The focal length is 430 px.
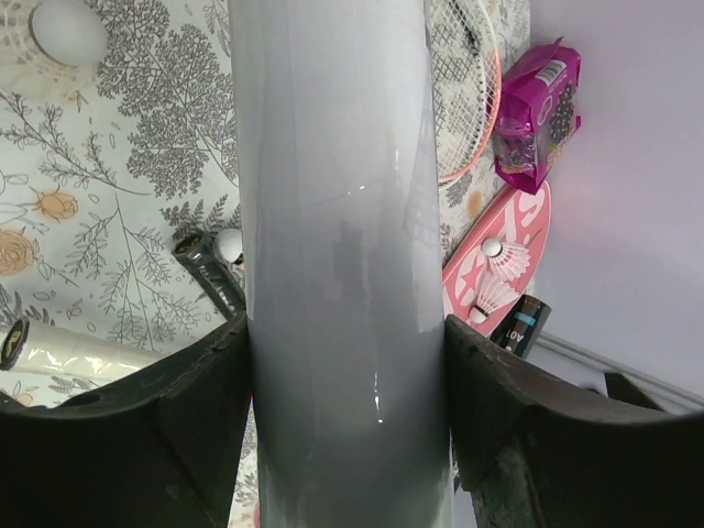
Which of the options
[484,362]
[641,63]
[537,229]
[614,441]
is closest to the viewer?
[614,441]

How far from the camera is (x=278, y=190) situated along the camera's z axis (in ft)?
0.368

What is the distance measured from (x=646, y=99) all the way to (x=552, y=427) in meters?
0.662

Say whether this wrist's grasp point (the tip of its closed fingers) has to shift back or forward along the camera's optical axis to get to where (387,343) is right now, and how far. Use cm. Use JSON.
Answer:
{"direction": "back", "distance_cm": 3.6}

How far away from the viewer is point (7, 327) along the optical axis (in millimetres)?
263

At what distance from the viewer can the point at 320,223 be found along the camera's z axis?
0.359 feet

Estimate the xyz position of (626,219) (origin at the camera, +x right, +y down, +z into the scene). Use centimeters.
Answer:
(45.1, -8.0, 70.2)

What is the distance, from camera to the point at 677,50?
19.93 inches

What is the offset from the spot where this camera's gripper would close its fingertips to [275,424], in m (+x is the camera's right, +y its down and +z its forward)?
(-0.020, 0.024, -0.030)

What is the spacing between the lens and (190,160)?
0.312 meters

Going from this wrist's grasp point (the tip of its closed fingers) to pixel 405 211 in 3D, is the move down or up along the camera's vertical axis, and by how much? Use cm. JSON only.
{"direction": "up", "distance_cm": 3.4}

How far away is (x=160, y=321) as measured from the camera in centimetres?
33.5

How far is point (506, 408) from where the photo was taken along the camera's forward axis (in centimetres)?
8.3

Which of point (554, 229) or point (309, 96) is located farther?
point (554, 229)

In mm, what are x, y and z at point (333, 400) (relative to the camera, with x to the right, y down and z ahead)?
(-5, 35, 111)

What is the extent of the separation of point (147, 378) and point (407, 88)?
0.095 m

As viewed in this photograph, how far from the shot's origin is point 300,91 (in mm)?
109

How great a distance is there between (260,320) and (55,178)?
0.712 feet

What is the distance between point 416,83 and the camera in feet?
0.386

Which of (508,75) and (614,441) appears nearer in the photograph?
(614,441)

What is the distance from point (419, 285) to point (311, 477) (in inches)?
2.33

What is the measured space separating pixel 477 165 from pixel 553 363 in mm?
635

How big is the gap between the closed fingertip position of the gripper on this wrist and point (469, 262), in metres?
0.514

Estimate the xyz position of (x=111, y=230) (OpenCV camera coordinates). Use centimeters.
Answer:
(-16.4, -2.5, 28.8)

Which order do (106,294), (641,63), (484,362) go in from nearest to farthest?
(484,362) < (106,294) < (641,63)

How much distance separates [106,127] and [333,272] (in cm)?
23.6

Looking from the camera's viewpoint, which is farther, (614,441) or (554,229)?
(554,229)
